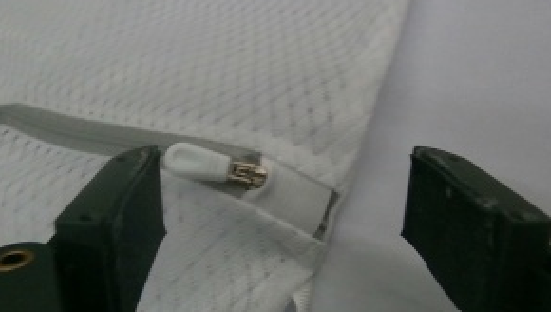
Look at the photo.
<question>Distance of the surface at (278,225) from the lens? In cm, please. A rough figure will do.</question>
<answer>Approx. 13 centimeters.</answer>
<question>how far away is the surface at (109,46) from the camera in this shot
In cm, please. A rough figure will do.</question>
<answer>Approx. 21 centimeters.</answer>
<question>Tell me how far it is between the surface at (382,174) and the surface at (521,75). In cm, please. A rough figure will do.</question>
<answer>Approx. 6 centimeters.</answer>
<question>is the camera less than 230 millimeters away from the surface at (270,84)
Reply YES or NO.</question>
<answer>YES.</answer>
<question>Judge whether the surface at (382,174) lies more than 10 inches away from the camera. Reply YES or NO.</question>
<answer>NO.</answer>
